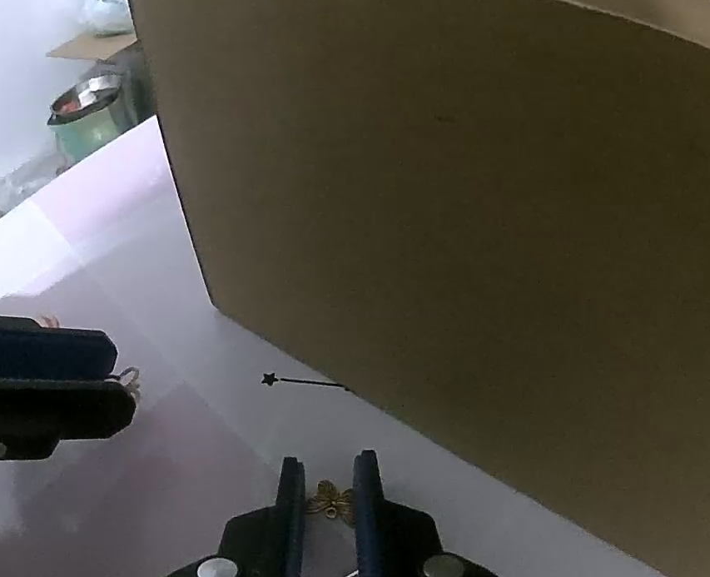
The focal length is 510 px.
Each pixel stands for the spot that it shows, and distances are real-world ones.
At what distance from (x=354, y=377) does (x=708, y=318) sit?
10.5 centimetres

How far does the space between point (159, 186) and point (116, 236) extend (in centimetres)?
4.4

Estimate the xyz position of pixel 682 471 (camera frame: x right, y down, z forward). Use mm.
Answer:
(67, 34, 84)

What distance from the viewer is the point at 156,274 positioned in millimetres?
205

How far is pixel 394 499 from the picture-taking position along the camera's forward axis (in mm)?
133

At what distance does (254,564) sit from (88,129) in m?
1.173

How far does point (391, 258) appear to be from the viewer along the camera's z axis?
105mm

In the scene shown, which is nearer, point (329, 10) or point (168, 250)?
point (329, 10)

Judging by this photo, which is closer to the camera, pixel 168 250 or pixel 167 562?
pixel 167 562

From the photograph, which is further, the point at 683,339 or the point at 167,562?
the point at 167,562

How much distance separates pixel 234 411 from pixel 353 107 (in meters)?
0.106

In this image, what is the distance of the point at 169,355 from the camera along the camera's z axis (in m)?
0.173

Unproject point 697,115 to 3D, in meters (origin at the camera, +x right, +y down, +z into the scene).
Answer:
(0.042, -0.022, 0.050)

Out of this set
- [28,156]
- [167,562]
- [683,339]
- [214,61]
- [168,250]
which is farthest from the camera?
[28,156]

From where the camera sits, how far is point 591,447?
0.325 ft

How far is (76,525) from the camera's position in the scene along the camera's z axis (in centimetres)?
12.5

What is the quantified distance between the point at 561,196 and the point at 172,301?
0.525 feet

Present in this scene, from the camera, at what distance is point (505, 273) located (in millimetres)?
87

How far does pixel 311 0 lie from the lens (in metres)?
0.073

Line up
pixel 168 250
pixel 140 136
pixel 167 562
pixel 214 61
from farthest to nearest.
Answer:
pixel 140 136 → pixel 168 250 → pixel 167 562 → pixel 214 61

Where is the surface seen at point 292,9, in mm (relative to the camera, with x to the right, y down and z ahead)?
(-10, -47, 77)

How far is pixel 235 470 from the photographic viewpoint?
14.0cm

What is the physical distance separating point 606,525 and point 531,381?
5.3 cm
